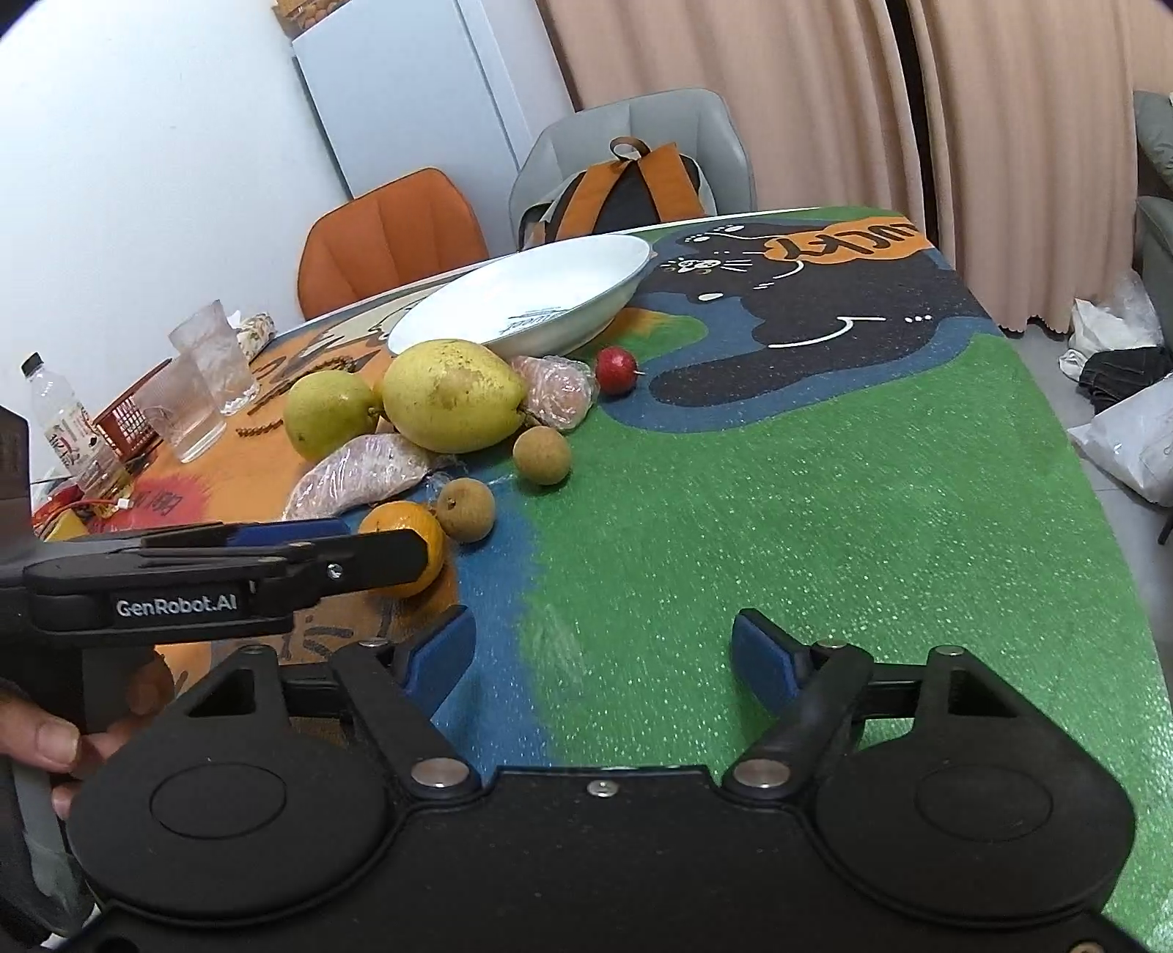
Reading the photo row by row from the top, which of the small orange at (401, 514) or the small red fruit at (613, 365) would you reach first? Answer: the small red fruit
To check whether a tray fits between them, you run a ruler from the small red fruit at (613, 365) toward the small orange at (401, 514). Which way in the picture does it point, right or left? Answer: left
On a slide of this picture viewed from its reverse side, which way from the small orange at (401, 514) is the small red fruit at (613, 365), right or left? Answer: left
